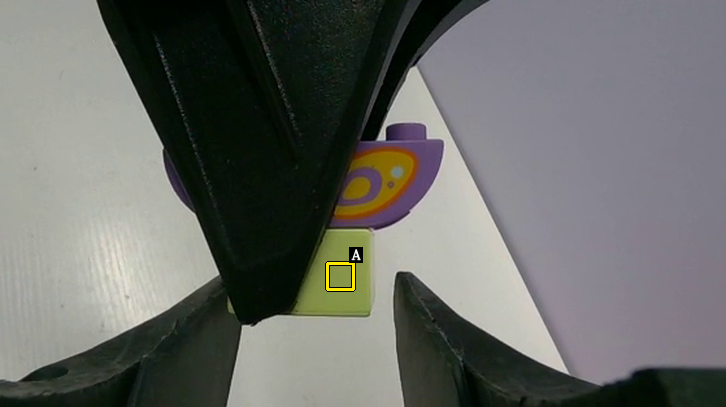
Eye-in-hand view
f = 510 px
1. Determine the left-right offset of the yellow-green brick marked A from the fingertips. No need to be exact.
Right: 7 millimetres.
